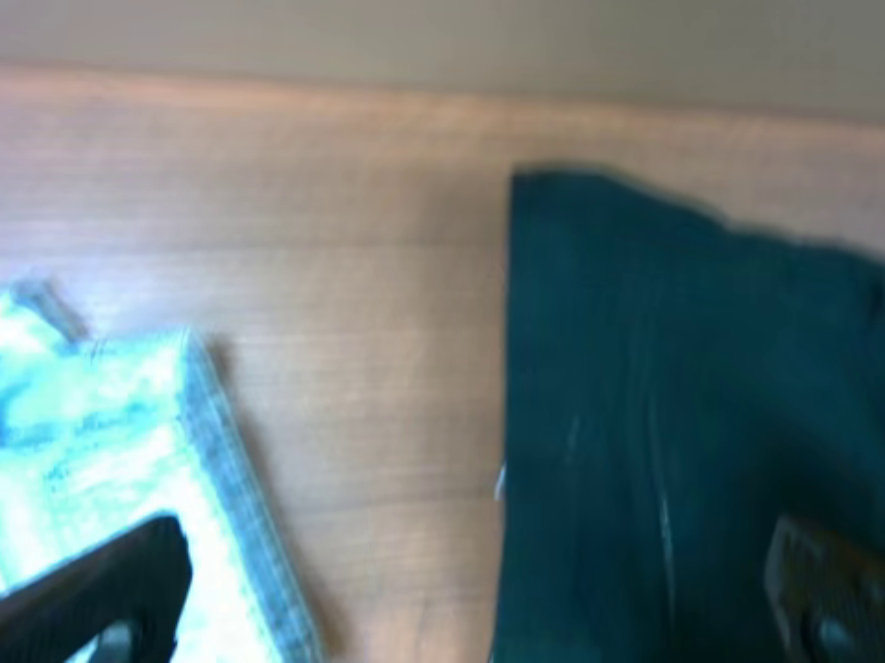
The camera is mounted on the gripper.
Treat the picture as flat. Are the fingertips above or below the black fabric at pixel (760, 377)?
below
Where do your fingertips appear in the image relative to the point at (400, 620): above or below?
above
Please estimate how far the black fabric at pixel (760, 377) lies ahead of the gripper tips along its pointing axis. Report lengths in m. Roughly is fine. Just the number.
0.22
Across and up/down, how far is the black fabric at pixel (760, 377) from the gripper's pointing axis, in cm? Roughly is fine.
16 right / 10 down
